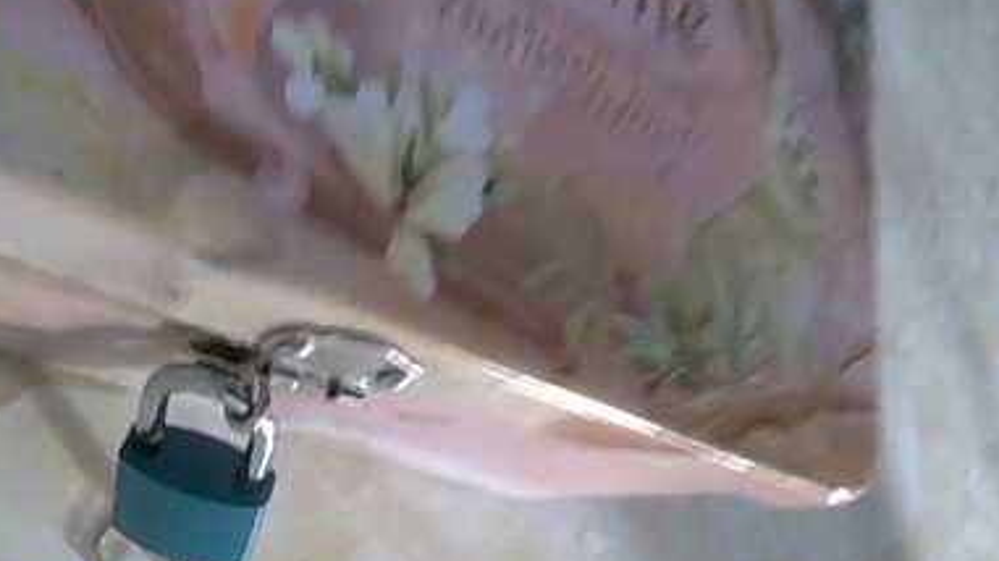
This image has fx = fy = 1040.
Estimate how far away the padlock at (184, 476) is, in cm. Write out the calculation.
True size ~ 2.5 cm
Endpoints: (118, 453), (267, 505)
Size in the image = sqrt((267 - 118)**2 + (505 - 453)**2) = 158 px
Distance = focal length * true size / size in the image = 1040 * 2.5 / 158 = 16.5 cm
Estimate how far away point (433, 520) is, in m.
0.234
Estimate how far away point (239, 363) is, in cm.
14.2
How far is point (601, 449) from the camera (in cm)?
17.0
